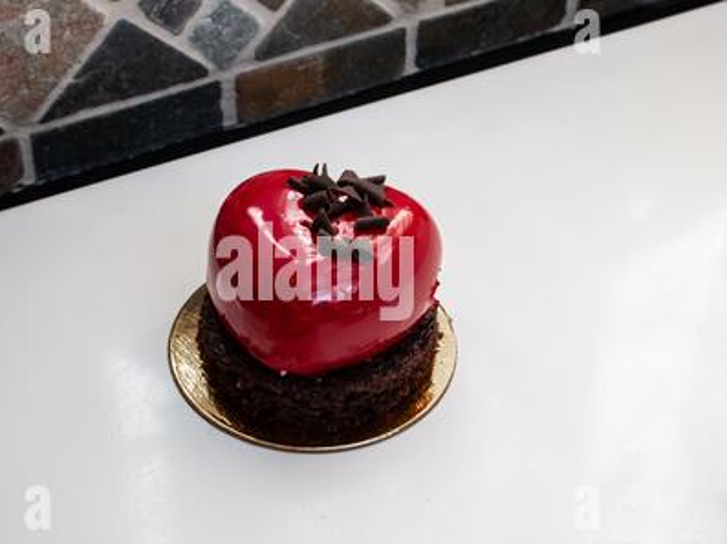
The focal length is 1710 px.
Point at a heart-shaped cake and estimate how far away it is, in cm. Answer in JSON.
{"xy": [319, 301], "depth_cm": 51.4}
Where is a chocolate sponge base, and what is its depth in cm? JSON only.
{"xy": [319, 394], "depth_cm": 53.1}
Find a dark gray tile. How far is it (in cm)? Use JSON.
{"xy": [127, 132], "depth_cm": 66.1}
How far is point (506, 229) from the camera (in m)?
0.624
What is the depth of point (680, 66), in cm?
71.1
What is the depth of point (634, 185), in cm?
64.7
